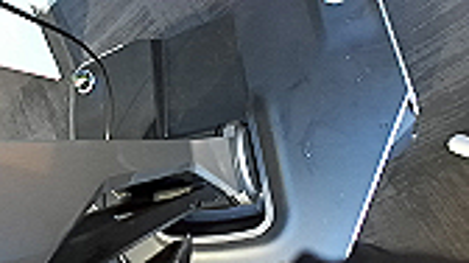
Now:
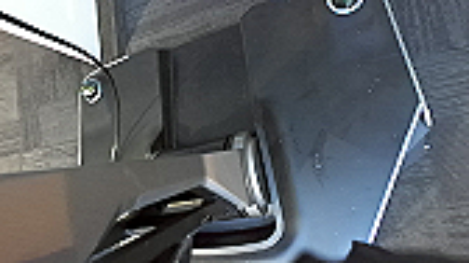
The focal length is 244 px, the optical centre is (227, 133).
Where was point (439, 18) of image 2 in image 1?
out of view
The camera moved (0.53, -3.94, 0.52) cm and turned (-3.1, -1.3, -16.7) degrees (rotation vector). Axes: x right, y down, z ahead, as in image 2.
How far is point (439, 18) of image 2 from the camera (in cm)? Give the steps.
In image 1: out of view, so can't triangulate
Estimated depth ≈ 57.6 cm
